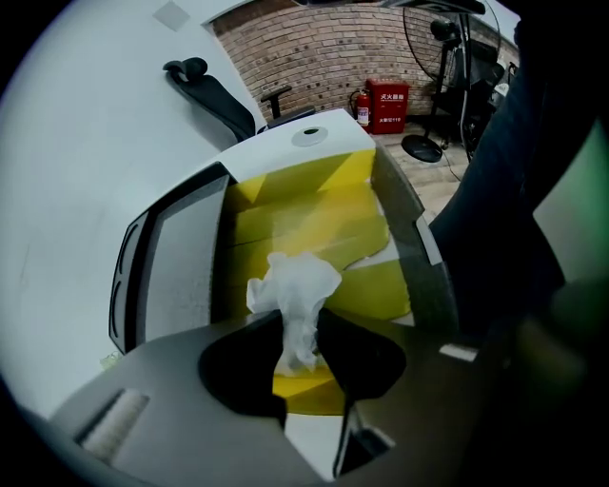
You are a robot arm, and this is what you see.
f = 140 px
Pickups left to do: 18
**Question:** Estimate the distance from the camera to the white tissue at pixel 293,285.
**Answer:** 4.1 in.

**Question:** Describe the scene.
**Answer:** A gripper with two dark fingers holds a crumpled white tissue above an open box with a yellow interior on a white table. Behind it are a black office chair, a brick wall, and a red cabinet with a fire extinguisher beside it. Someone's dark-clothed leg or arm appears to be on the right.

**Question:** how far away is pixel 399,244 from the camera in this shot
**Answer:** 4.6 in.

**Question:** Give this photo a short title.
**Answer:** Gripper at work over an open box

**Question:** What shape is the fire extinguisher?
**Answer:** It is an upright cylinder.

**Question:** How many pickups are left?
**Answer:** 18 pickups

